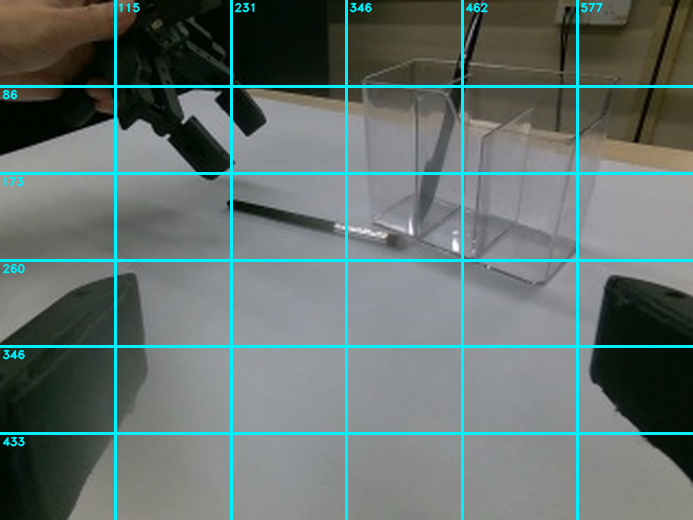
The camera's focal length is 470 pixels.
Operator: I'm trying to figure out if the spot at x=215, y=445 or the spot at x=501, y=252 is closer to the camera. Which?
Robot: the spot at x=215, y=445
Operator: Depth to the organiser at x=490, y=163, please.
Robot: 0.25m
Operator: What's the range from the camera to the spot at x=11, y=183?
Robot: 0.45m
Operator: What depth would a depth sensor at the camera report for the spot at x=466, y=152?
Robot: 0.26m
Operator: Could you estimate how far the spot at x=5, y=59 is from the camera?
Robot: 0.27m
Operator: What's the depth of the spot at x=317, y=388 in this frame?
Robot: 0.22m
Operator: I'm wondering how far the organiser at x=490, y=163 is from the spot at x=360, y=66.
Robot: 1.63m
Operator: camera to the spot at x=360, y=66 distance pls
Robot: 1.73m
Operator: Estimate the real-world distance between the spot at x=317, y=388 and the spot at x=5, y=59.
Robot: 0.27m
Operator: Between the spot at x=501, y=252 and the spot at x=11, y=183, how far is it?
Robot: 0.47m
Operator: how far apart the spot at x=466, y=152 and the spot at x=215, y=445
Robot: 0.19m
